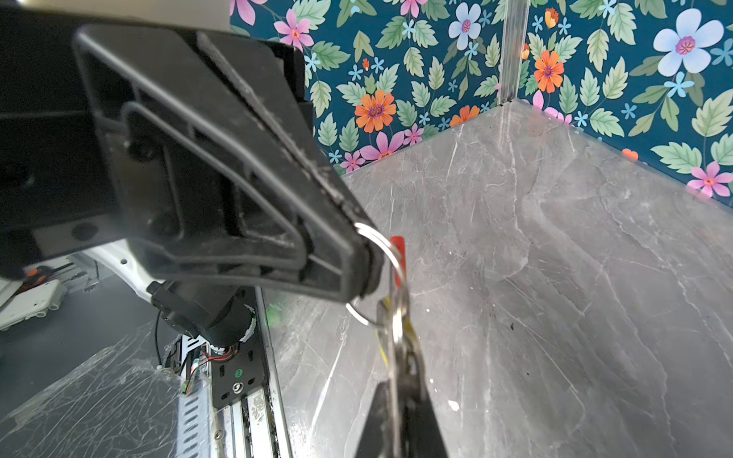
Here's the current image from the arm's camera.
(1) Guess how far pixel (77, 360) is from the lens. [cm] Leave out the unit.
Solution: 51.3
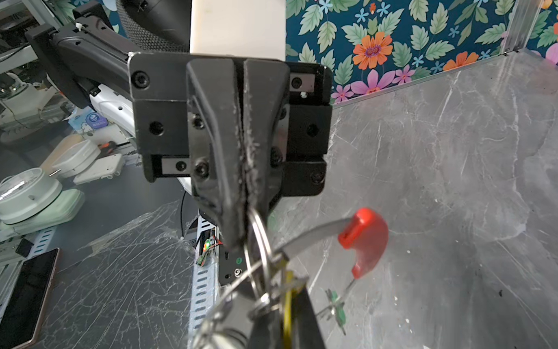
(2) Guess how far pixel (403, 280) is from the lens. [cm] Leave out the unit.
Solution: 40.9
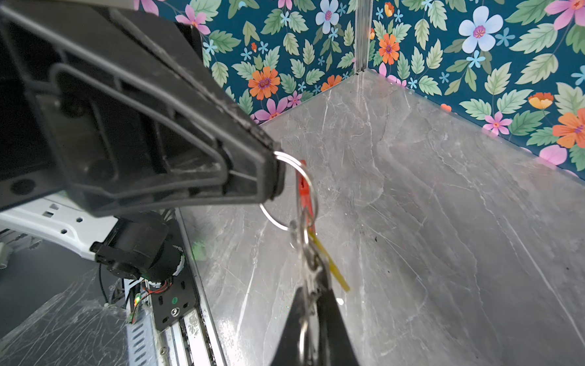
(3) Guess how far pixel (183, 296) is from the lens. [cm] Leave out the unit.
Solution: 41.8
